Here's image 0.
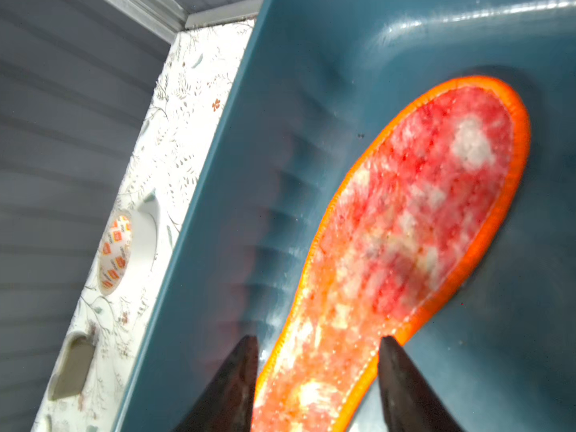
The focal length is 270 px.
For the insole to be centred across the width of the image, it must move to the left.
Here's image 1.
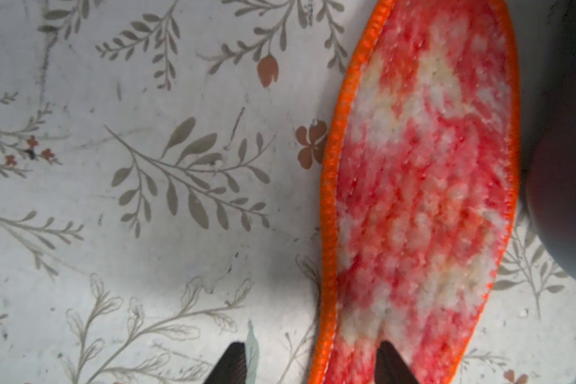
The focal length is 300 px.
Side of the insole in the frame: right.
